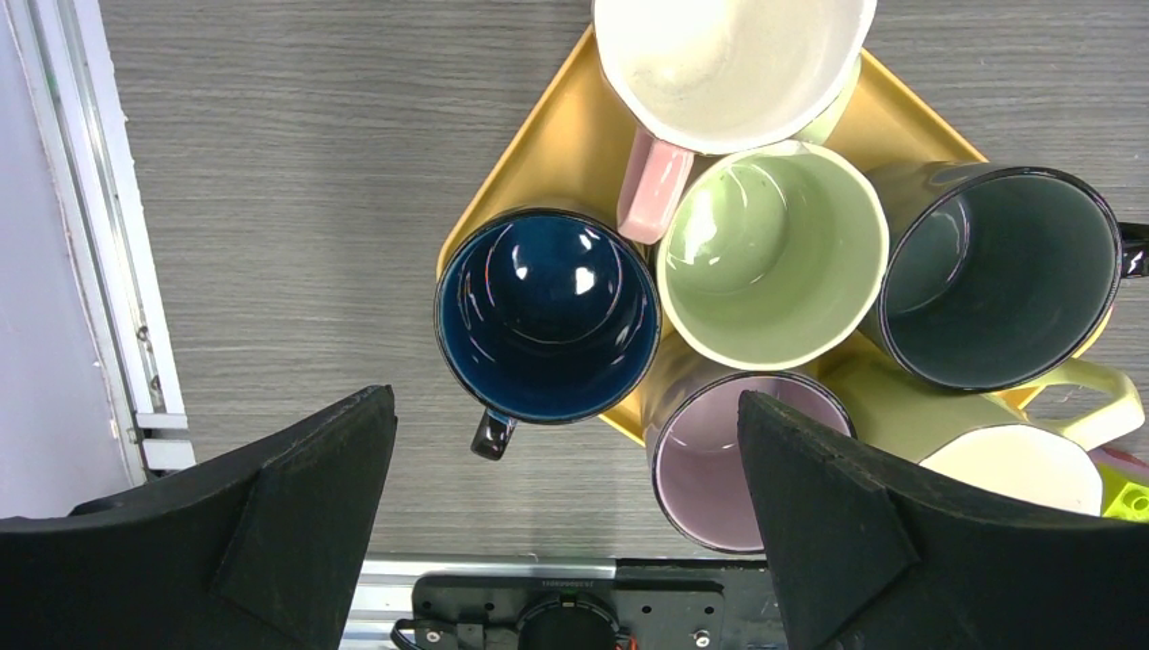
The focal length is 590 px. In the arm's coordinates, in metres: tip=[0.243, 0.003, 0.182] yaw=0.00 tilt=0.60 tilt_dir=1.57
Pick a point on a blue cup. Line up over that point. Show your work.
Blue cup: pixel (548, 294)
Going straight down, the gripper lands at: (568, 278)
Offset right in the picture: about -0.011 m
Offset up in the picture: about -0.009 m
Picture right, in the arm's axes = (cos(yaw), sin(yaw)) = (cos(0.00), sin(0.00)) = (1.000, 0.000)
Picture up, in the arm's axes = (-sin(yaw), cos(yaw)) = (0.000, 1.000)
Move = offset right * picture right + offset up * picture up = -0.011 * (1.000, 0.000) + (-0.009) * (0.000, 1.000) = (-0.011, -0.009) m
New position = tip + move = (0.243, 0.003) + (-0.011, -0.009) = (0.232, -0.006) m
Distance to move = sqrt((-0.011)^2 + (-0.009)^2) = 0.014 m
Lined up before the move (within 0.02 m)? 0.014 < 0.02, so yes
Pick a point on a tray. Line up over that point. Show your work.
Tray: pixel (568, 149)
Going straight down, the gripper lands at: (568, 278)
Offset right in the picture: about 0.000 m
Offset up in the picture: about 0.064 m
Picture right, in the arm's axes = (cos(yaw), sin(yaw)) = (cos(0.00), sin(0.00)) = (1.000, 0.000)
Picture up, in the arm's axes = (-sin(yaw), cos(yaw)) = (0.000, 1.000)
Move = offset right * picture right + offset up * picture up = 0.000 * (1.000, 0.000) + 0.064 * (0.000, 1.000) = (0.000, 0.064) m
New position = tip + move = (0.243, 0.003) + (0.000, 0.064) = (0.243, 0.067) m
Distance to move = sqrt(0.000^2 + 0.064^2) = 0.064 m
Lined up before the move (within 0.02 m)? 0.064 >= 0.02, so no
